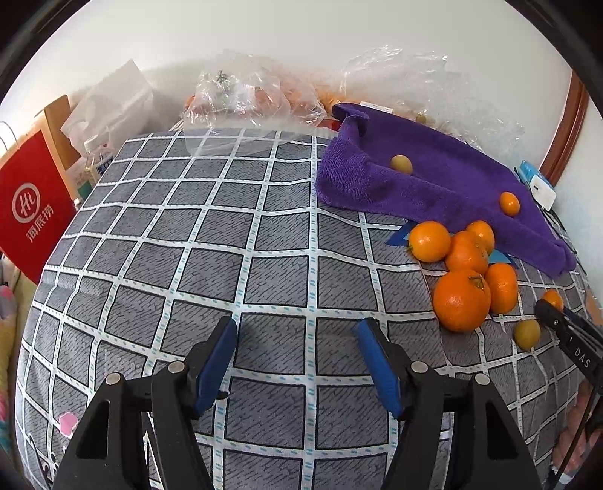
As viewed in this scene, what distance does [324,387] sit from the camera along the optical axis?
0.332 feet

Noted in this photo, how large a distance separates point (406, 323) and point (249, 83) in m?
0.34

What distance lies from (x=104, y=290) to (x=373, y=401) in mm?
174

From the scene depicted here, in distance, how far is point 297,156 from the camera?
8.76 inches

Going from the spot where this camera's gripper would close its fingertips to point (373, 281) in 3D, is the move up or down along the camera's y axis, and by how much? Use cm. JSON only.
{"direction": "up", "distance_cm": 2.2}

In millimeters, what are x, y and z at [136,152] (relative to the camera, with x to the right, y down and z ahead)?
(-196, -134, 209)

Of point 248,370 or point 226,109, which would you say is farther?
point 226,109

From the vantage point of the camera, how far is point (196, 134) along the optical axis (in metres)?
0.23

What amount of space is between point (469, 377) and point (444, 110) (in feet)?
1.50

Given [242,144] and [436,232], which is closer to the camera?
[436,232]

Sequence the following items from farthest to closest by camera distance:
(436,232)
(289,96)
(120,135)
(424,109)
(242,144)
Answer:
(424,109) → (120,135) → (289,96) → (242,144) → (436,232)

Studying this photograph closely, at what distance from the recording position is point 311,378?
0.10m

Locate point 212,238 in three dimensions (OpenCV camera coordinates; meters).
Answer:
(-0.058, -0.016, 0.152)

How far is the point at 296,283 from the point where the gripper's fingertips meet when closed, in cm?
2.3

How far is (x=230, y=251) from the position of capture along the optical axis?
0.15 m

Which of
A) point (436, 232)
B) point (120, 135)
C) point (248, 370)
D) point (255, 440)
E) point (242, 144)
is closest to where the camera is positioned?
point (255, 440)

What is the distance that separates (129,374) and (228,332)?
0.213ft

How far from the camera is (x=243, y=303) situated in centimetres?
12.7

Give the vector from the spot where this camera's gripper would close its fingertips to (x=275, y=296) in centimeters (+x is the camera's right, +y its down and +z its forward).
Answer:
(-1.2, -1.5, 0.0)

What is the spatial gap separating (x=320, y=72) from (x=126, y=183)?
38.4 cm

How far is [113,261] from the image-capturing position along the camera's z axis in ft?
0.42

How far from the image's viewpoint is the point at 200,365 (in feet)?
0.23

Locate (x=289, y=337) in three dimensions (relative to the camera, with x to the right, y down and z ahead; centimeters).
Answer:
(-0.4, 4.0, 11.7)

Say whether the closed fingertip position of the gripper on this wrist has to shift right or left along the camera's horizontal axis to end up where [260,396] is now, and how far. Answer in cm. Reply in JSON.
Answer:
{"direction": "left", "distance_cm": 1.7}

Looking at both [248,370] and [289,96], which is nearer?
[248,370]

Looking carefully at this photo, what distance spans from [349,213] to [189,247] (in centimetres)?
12.4

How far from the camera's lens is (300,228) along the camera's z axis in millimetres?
159
